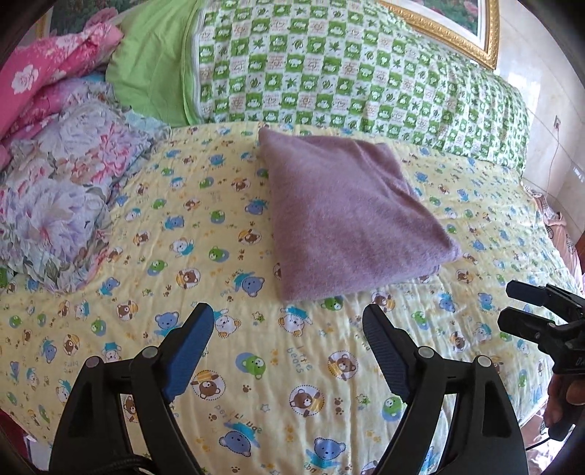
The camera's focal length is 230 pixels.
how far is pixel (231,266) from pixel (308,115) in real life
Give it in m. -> 0.414 m.
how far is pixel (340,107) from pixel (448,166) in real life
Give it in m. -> 0.333 m.
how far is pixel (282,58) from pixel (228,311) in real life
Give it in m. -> 0.493 m.
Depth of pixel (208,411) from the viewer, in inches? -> 6.0 in.
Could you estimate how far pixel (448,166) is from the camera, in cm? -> 47.6 cm.
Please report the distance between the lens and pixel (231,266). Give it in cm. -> 27.6 cm.
